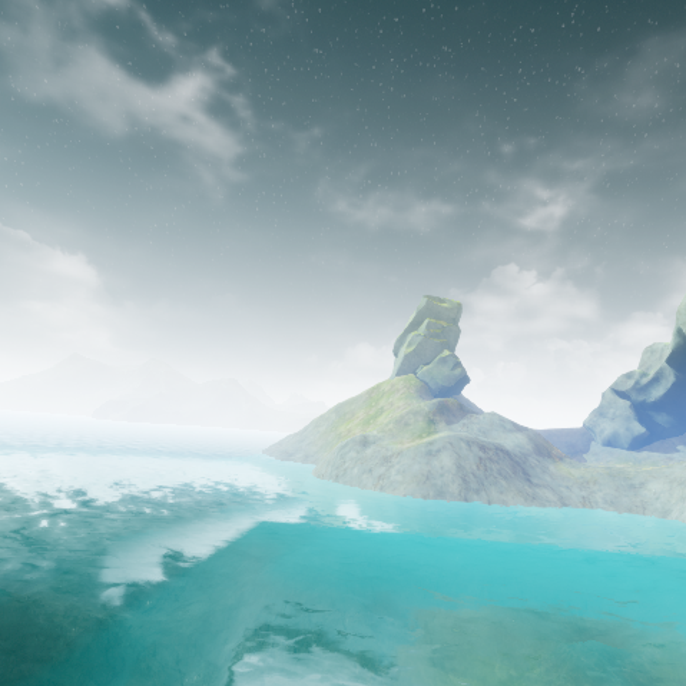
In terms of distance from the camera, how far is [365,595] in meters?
24.8

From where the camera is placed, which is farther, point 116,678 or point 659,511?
point 659,511

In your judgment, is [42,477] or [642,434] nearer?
[642,434]

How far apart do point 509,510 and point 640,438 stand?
33718mm

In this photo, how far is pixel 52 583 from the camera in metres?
28.2

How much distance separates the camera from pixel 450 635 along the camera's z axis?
22909mm

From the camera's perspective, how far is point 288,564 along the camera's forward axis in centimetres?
2725

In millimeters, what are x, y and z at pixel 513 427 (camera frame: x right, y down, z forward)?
(16532, 8167, 44024)

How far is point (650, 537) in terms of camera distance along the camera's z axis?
99.1 ft

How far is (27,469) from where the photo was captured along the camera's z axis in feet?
239

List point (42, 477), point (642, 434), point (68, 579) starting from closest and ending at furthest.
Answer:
point (68, 579) → point (642, 434) → point (42, 477)

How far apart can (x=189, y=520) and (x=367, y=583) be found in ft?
82.2

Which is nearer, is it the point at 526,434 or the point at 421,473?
the point at 421,473

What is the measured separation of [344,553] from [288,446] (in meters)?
38.4

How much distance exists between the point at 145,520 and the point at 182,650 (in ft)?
100

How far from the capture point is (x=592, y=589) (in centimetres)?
2418

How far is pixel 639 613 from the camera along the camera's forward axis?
74.1ft

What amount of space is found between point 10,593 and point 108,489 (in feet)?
122

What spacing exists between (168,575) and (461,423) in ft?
89.2

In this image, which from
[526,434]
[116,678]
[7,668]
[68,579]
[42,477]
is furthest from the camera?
[42,477]

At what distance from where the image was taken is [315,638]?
75.5 ft

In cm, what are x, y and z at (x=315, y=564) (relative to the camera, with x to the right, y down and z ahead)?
(-148, 1274, 2691)

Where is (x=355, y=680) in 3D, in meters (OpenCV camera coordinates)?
(0.62, 14.77, 20.65)
